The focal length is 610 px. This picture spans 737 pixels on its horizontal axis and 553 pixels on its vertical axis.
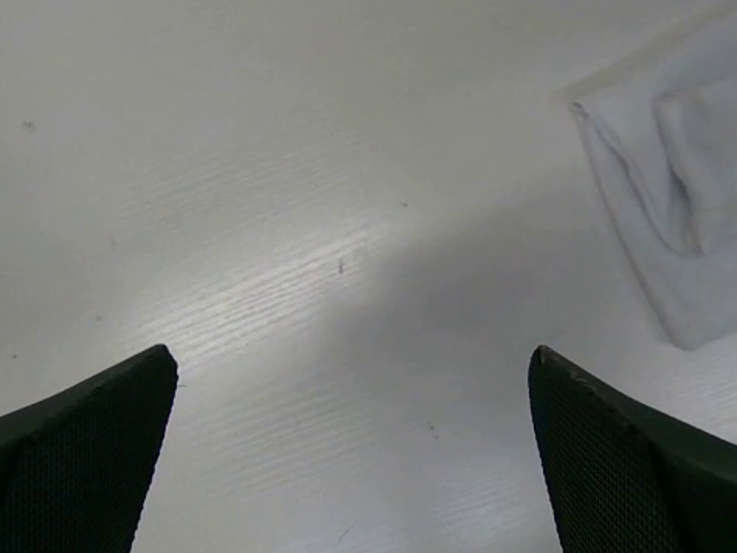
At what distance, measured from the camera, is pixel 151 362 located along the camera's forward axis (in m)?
0.133

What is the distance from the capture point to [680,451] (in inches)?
3.24

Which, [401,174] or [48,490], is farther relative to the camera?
[401,174]

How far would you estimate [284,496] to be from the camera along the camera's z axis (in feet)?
1.129

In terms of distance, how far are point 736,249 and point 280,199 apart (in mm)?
254

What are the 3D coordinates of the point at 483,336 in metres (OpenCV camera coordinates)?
(0.064, 0.033, 0.339)

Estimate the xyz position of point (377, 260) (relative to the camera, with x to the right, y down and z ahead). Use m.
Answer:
(0.005, -0.009, 0.340)

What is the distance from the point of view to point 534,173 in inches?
13.25

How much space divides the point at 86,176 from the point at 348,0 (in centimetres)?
17.7

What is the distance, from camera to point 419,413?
0.341m

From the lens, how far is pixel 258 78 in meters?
0.341

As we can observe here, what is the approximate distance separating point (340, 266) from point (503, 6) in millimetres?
169

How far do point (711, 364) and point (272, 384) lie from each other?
9.67 inches

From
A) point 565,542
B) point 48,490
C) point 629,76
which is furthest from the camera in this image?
point 629,76

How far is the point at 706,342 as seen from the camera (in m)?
0.335

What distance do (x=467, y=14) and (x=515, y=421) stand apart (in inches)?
8.94

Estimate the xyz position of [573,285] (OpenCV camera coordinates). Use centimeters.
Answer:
(11.3, 0.5, 33.7)

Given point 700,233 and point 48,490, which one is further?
point 700,233

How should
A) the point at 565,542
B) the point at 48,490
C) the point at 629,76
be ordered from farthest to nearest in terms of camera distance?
the point at 629,76 → the point at 565,542 → the point at 48,490

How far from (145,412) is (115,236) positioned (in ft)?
0.793

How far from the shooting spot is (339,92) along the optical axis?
340 millimetres

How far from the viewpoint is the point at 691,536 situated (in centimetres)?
7.1
